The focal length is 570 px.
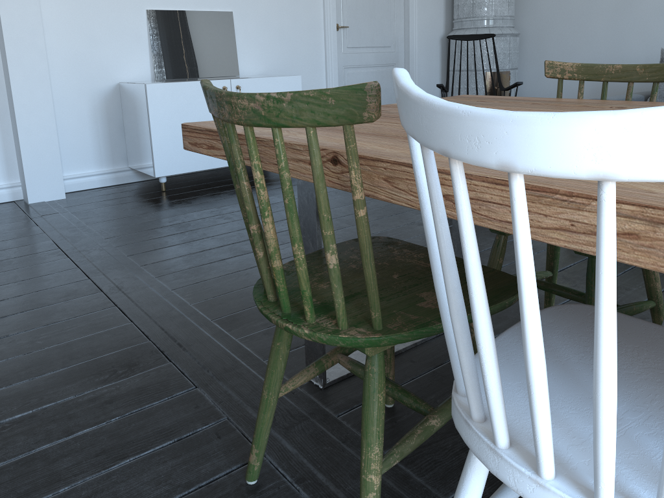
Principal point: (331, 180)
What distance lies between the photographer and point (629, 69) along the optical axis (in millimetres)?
1561

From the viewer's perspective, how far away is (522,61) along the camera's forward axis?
5954 millimetres

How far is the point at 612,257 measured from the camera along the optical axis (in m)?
0.43

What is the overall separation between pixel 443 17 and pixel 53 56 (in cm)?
384

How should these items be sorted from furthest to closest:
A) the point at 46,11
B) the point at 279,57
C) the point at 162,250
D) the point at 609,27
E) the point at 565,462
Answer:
the point at 609,27 → the point at 279,57 → the point at 46,11 → the point at 162,250 → the point at 565,462

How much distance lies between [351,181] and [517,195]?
1.09 ft

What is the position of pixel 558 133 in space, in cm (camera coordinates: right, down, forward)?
(16, -3, 41)

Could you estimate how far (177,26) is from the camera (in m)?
4.27

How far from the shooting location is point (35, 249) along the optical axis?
9.05 feet

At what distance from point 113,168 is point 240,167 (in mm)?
3533

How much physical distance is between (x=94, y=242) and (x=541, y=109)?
7.38ft

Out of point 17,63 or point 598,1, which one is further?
point 598,1

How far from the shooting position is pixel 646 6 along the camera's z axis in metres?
4.91

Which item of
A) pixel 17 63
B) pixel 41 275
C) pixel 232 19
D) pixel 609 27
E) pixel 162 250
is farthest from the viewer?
pixel 609 27

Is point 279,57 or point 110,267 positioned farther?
point 279,57

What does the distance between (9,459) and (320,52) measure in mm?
4264

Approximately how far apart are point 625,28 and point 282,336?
5085 mm

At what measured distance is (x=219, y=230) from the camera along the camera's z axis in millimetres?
2961

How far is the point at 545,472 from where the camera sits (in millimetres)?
561

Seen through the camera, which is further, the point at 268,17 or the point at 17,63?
the point at 268,17

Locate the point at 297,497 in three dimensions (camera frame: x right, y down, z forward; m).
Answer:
(-0.07, 0.63, 1.14)

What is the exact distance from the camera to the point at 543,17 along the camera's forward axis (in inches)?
224

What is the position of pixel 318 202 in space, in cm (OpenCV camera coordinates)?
(-2, 3, 81)
